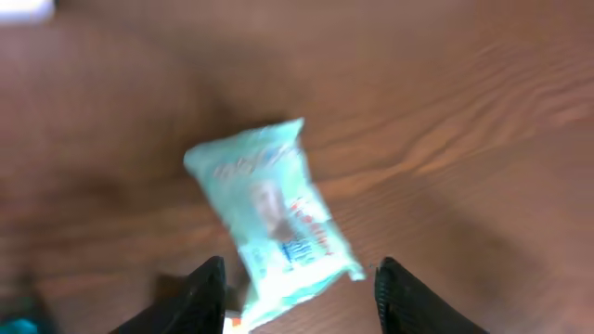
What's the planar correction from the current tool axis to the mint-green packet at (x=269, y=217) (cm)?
1.8 left; 4.2 down
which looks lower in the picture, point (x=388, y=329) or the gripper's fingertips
point (x=388, y=329)
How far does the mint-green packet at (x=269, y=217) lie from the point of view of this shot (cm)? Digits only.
19.3
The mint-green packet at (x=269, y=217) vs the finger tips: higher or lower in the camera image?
higher
